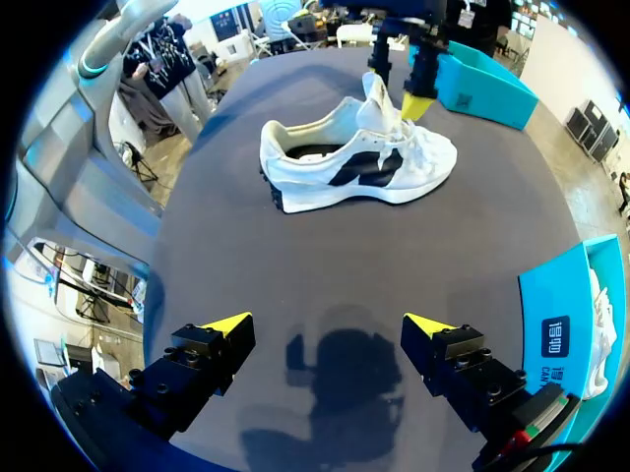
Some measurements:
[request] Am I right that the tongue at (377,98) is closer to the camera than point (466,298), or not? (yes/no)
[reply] yes
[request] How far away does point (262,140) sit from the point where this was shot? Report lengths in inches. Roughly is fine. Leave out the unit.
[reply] 8
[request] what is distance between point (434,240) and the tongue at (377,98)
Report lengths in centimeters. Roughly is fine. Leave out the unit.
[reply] 19
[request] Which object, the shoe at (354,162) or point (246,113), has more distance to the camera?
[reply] point (246,113)
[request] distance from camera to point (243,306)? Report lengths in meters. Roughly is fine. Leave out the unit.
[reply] 0.25
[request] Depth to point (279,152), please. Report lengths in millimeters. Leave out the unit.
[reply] 208
